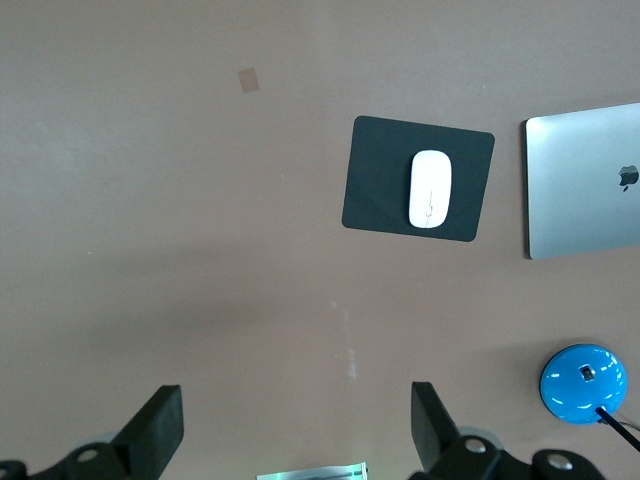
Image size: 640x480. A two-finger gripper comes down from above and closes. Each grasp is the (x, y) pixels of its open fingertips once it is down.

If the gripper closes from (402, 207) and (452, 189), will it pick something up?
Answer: Yes

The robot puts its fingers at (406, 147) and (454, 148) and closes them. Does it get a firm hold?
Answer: No

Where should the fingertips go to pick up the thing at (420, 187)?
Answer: [[401, 190], [453, 188]]

